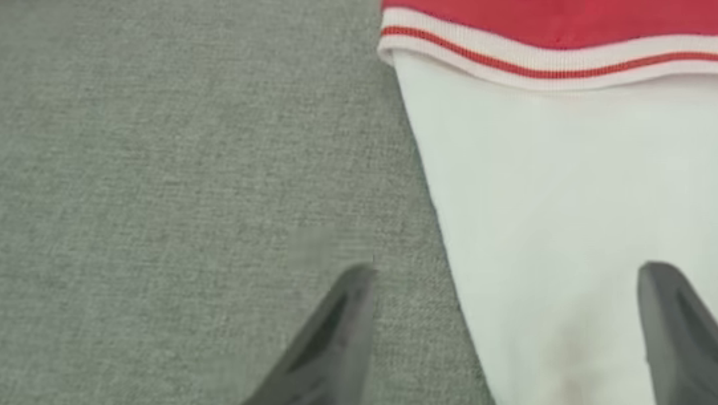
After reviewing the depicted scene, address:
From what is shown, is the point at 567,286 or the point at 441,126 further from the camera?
the point at 441,126

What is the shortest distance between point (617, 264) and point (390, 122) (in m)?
0.084

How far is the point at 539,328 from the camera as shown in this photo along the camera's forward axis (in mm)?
147

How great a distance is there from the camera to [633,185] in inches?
6.40

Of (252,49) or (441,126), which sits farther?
(252,49)

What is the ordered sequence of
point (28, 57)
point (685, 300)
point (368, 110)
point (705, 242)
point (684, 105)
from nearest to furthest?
point (685, 300) < point (705, 242) < point (684, 105) < point (368, 110) < point (28, 57)

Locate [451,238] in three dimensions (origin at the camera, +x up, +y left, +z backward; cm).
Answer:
(-0.9, -2.4, -16.7)

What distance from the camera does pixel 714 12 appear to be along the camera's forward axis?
0.180 meters

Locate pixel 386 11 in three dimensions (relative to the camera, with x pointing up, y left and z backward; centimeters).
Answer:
(5.6, -0.9, -19.7)

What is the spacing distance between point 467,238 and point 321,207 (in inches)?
1.65

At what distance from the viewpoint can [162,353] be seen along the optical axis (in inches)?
6.39

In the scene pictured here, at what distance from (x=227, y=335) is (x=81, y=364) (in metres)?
0.034

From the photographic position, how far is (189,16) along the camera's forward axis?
25.0 centimetres

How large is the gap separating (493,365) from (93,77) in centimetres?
16.4

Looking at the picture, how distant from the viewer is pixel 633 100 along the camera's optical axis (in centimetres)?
17.8

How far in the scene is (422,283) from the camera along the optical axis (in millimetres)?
164

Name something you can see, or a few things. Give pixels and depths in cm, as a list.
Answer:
- white sleeve [686,226]: 15.1 cm

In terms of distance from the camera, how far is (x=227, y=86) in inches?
8.64
